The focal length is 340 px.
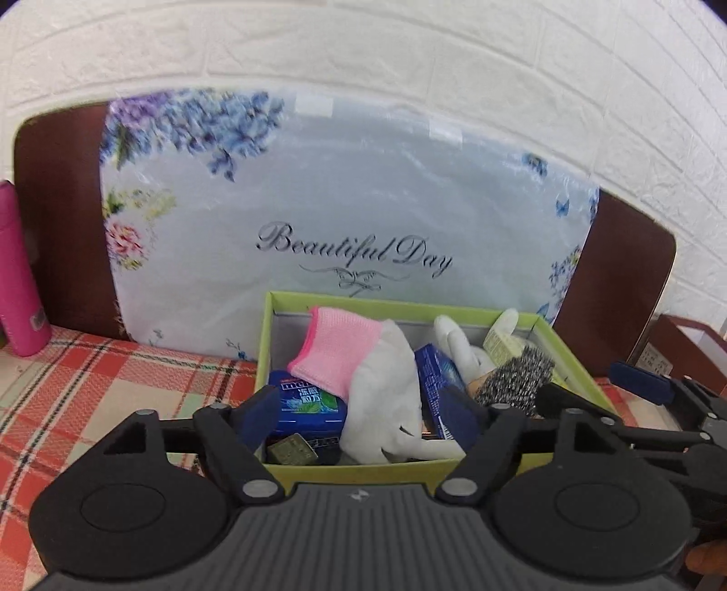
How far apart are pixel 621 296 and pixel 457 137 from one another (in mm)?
304

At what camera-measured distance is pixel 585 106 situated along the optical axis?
24.3cm

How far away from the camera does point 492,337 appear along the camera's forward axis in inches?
11.93

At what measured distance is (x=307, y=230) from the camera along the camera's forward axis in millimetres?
272

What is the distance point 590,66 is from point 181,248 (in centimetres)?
44.7

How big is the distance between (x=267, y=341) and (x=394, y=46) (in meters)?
0.257

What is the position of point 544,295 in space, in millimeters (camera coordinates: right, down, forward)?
(200, -13, 326)

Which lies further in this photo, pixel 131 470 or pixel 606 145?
pixel 606 145

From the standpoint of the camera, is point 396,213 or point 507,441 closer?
point 507,441

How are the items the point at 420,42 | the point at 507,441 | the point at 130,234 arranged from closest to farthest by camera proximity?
the point at 507,441, the point at 420,42, the point at 130,234

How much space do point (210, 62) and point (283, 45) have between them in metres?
0.064

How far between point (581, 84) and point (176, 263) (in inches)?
17.28

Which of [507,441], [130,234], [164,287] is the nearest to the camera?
[507,441]

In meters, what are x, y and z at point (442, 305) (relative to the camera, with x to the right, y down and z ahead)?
(0.077, -0.002, 0.302)

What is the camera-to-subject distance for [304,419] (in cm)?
21.1

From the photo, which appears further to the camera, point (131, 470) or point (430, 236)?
point (430, 236)

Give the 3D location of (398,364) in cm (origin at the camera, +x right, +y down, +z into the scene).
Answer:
(2.7, 3.9, 22.8)

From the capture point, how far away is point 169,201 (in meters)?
0.243

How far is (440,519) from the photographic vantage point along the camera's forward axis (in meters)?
0.052

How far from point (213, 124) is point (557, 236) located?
0.331 m

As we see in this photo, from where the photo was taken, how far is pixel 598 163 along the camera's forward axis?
27.6 cm

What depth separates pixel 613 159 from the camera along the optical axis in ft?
0.896

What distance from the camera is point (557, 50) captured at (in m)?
0.214
